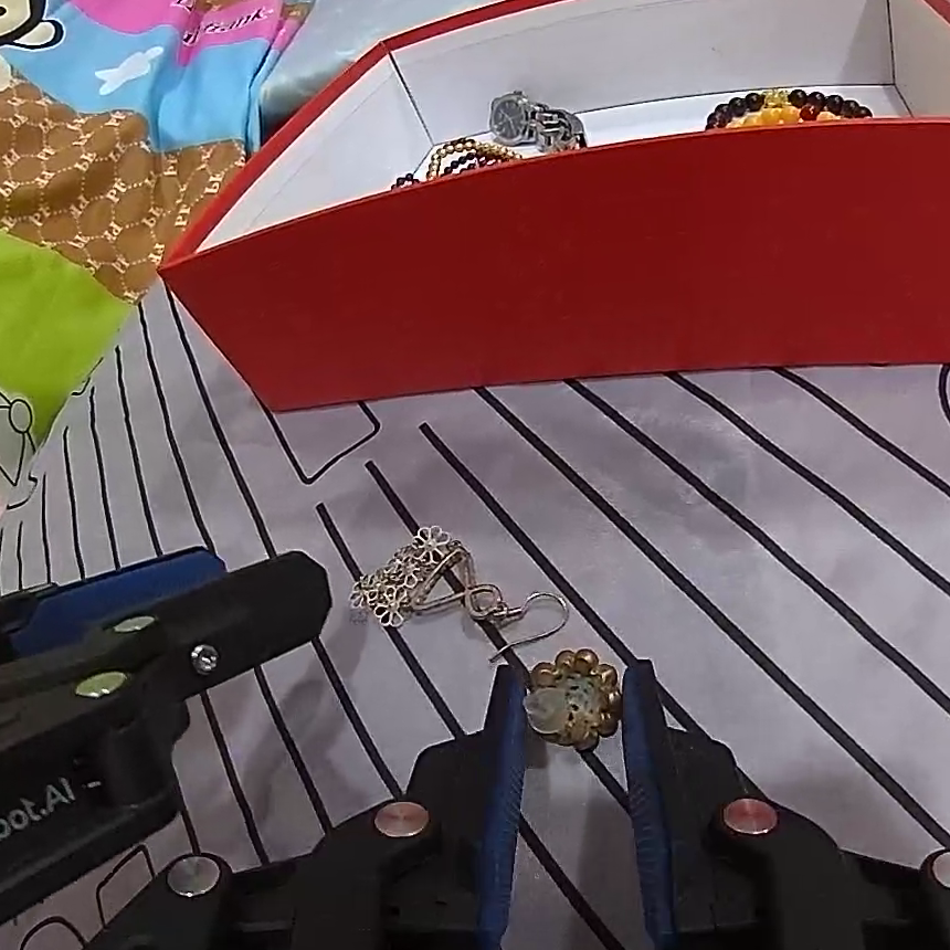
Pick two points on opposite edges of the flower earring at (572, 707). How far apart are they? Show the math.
Actual span ≈ 1.9 cm
Edges: (570, 747), (575, 649)
Span in the image = √((575 − 570)² + (747 − 649)²) = 98 px
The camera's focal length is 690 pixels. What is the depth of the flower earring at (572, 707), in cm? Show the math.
Depth = focal length × actual span ÷ span in the image = 690 × 1.9 ÷ 98 = 13.4 cm
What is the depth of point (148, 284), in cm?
39.5
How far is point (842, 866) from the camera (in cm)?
6.7
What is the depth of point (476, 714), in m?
0.137
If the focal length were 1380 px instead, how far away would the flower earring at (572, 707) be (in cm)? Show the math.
Depth = focal length × actual span ÷ span in the image = 1380 × 1.9 ÷ 98 = 26.8 cm
